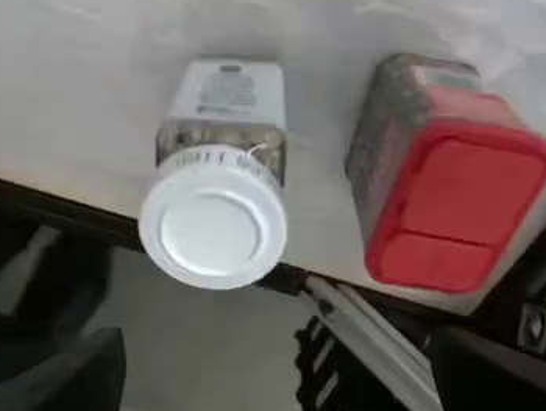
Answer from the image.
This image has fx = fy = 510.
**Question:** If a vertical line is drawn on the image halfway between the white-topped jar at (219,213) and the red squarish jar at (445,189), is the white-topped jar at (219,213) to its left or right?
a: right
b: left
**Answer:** b: left

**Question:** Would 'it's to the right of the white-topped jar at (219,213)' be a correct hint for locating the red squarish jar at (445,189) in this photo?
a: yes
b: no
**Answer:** a: yes

